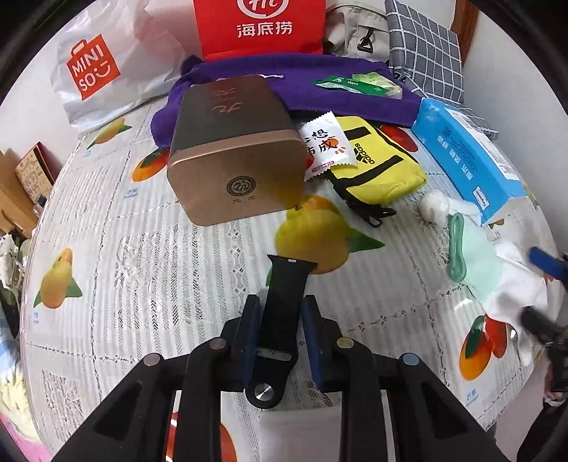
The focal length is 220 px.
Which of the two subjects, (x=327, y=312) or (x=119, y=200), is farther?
(x=119, y=200)

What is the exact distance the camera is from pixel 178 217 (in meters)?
0.157

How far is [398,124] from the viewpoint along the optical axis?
21.8 cm

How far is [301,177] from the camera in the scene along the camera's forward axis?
135 millimetres

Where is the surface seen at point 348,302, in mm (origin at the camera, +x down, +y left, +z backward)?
(35, -42, -129)

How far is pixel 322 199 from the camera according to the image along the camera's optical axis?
16.5 centimetres

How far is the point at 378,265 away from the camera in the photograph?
140mm

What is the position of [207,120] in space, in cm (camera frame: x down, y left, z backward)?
(-8.0, 4.6, -11.6)

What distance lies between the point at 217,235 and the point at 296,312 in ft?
0.247

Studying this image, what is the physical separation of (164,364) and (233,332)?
0.113 feet

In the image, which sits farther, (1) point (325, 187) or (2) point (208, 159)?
(1) point (325, 187)

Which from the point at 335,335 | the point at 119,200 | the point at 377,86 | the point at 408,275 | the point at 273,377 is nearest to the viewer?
the point at 335,335

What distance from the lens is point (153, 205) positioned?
0.163m

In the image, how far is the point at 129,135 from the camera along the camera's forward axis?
219 millimetres

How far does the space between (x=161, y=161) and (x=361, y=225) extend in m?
0.199

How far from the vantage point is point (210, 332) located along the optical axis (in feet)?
0.390

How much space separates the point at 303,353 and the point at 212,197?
0.355ft

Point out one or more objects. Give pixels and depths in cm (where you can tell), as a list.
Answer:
- bronze tin [234, 149]: 10.4 cm
- snack packet [327, 145]: 16.1 cm
- Miniso bag [103, 67]
- fruit-print tablecloth [141, 267]: 13.7 cm
- yellow pouch [380, 166]: 15.3 cm
- cotton ball [432, 206]: 15.1 cm
